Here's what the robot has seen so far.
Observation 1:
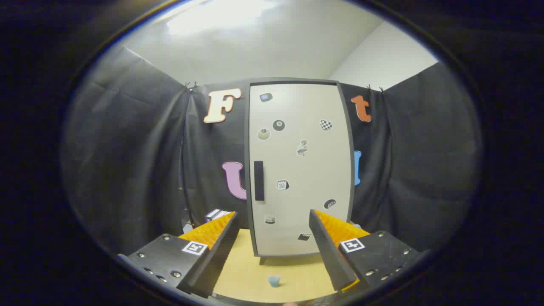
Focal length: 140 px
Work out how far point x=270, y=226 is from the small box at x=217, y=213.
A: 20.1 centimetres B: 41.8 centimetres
B

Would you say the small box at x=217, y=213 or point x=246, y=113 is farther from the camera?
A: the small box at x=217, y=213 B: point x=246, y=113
A

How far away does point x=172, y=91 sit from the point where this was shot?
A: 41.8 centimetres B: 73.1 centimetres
B

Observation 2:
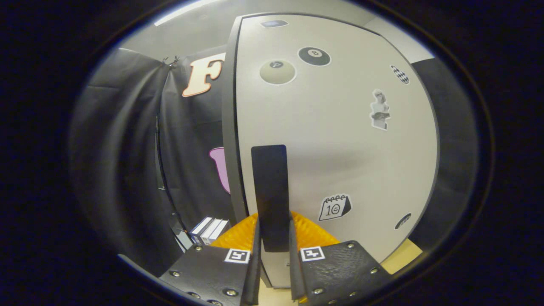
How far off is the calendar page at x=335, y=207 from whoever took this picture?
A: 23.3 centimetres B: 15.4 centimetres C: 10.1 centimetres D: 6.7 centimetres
B

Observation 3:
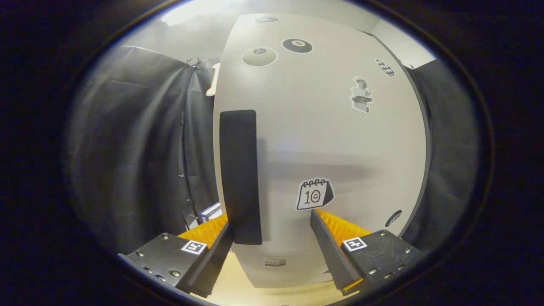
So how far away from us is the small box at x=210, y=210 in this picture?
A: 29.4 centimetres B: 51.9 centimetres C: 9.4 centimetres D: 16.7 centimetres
B

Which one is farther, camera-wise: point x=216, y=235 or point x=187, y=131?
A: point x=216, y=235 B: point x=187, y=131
B

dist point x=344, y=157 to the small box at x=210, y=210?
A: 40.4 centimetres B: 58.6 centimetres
B

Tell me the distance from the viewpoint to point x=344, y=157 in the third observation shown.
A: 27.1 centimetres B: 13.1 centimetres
B

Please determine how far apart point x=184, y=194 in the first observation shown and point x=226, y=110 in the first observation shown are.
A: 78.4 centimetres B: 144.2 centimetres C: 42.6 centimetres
A

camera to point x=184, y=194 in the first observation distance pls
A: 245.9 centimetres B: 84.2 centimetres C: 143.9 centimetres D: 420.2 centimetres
B

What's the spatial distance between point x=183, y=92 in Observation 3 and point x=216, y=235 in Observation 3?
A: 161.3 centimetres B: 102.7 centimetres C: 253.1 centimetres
B

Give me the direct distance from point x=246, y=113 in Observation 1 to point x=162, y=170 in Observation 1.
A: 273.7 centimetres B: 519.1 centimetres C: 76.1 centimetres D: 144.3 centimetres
C

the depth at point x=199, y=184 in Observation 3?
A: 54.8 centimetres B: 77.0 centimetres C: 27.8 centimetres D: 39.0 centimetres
B

